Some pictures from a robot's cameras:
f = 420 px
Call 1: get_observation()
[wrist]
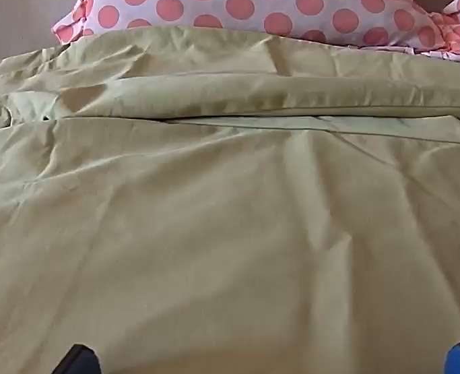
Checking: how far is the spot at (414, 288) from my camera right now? About 13.0 cm
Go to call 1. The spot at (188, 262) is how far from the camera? About 15.1 cm
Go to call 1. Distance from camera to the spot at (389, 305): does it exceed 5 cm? Yep
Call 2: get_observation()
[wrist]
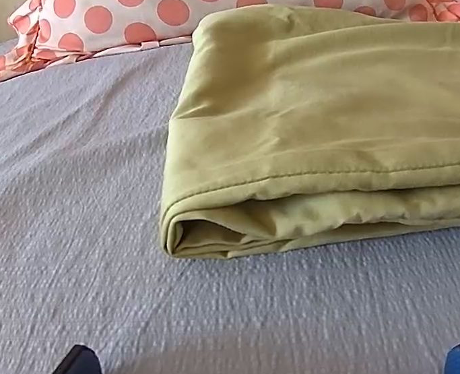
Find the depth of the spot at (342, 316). About 12.9 cm
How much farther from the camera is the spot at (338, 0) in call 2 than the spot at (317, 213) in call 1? 19.4 cm
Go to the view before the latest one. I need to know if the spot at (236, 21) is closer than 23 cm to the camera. Nope
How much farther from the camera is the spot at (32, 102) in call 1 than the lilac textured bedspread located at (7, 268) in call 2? 11.5 cm
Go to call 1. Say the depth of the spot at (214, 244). About 15.9 cm
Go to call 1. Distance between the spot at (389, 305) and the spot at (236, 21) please About 35.8 cm
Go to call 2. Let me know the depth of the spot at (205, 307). About 13.7 cm
